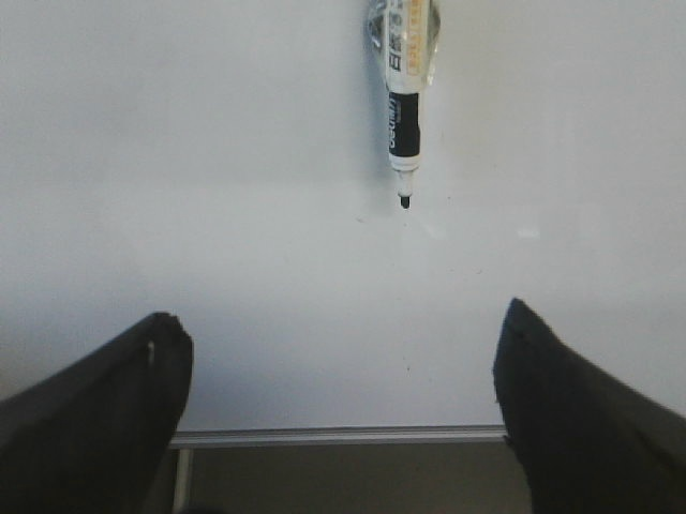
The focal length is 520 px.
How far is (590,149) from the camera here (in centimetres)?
25.4

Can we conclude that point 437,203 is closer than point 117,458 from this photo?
No

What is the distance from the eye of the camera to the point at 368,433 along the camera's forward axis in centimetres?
38.4

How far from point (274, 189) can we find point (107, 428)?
0.191 m

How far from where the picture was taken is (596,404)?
3.06 inches

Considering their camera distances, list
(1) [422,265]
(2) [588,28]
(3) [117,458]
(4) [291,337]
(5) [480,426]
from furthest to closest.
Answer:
(5) [480,426] > (4) [291,337] > (1) [422,265] > (2) [588,28] > (3) [117,458]

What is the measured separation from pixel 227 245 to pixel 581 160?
18.6 cm

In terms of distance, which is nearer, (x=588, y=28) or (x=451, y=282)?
(x=588, y=28)

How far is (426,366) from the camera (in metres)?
0.341

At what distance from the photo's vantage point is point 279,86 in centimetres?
23.7

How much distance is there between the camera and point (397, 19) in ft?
0.665

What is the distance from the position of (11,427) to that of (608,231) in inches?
11.11

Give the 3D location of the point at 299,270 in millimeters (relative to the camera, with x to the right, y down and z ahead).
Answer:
(-25, 21, 295)

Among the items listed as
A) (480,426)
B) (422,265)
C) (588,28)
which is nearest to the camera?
(588,28)

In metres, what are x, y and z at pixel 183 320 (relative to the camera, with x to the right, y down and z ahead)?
(-0.096, 0.052, 0.316)

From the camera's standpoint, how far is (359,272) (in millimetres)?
297

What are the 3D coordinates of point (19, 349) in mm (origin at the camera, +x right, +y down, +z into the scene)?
(-200, 72, 327)

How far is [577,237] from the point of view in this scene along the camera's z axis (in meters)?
0.283

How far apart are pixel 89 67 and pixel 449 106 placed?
0.160 meters

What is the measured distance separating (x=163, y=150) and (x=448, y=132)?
5.37 inches

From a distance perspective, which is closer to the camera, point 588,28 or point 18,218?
point 588,28

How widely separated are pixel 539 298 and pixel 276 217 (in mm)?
160

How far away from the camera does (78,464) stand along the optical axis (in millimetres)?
76
